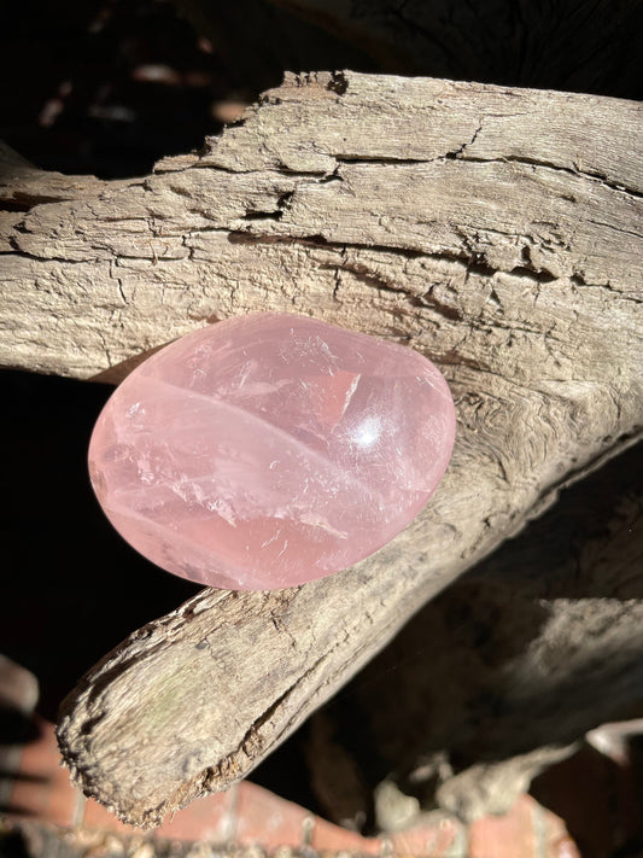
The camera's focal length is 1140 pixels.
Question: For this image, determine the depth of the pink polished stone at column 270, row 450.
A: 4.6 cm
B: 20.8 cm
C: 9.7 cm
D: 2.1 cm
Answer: B: 20.8 cm

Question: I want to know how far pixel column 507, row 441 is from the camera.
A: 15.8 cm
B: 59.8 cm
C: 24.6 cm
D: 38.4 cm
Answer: C: 24.6 cm

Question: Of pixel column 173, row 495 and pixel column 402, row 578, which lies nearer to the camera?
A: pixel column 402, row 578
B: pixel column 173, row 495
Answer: B: pixel column 173, row 495

